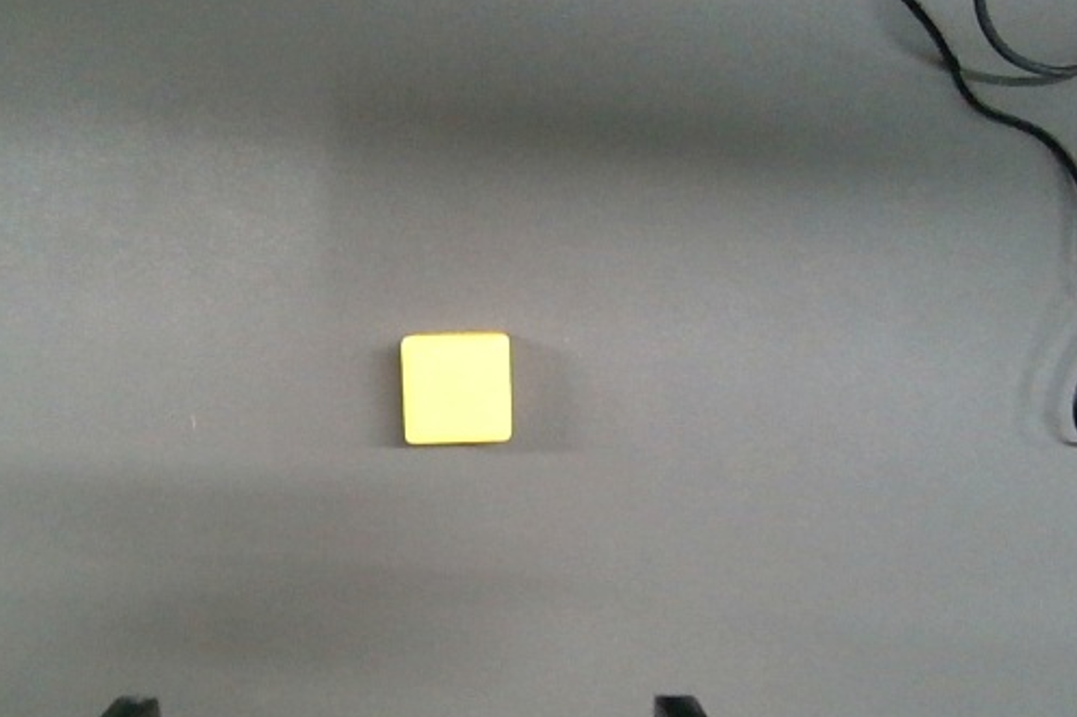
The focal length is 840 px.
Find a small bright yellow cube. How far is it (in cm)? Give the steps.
Location: (456, 373)
Edges: (455, 335), (459, 443)
Size in the image = sqrt((459 - 455)^2 + (443 - 335)^2) = 108 px
Real size: about 5.0 cm
Depth = focal length * real size / size in the image = 840 * 5.0 / 108 = 38.9 cm
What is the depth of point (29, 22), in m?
0.423
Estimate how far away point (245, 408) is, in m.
0.444
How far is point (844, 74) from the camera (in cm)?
40.9
